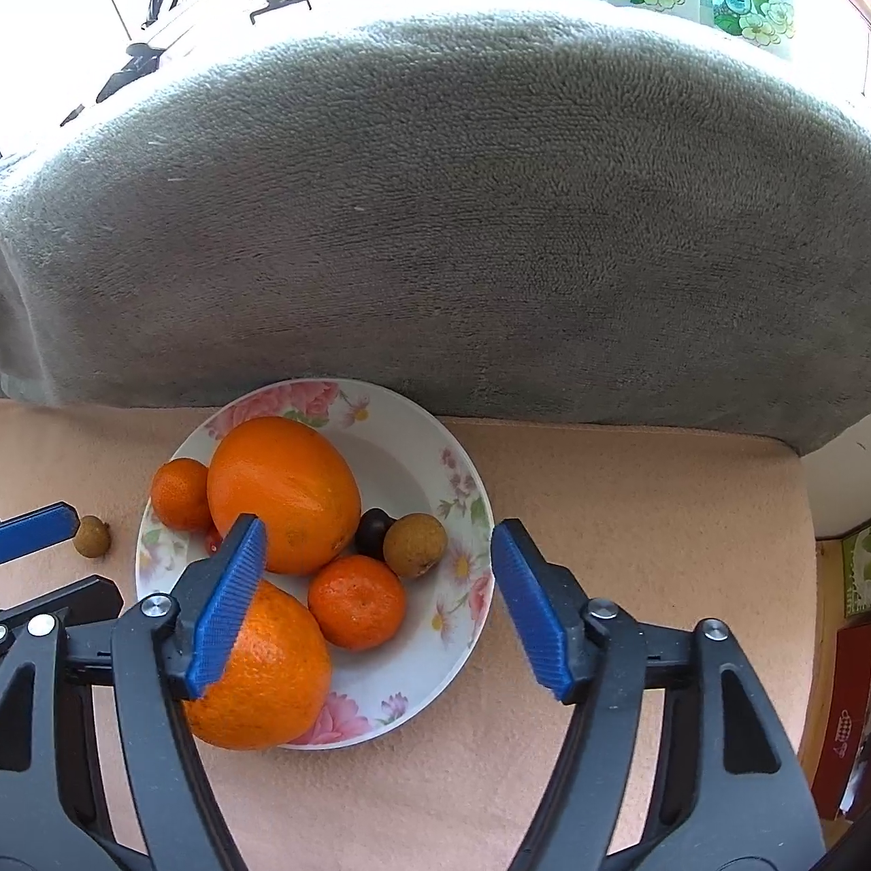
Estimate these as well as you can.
the small brown round fruit at (x=416, y=540) how wide
I need it in meters. Digits only.

0.028

How far off is the small brown round fruit at (x=416, y=540) from whoever took this picture? I need it in meters. Digits only.

0.161

For this image, determine the depth of the flowered plate. I need it in meters. Digits only.

0.193

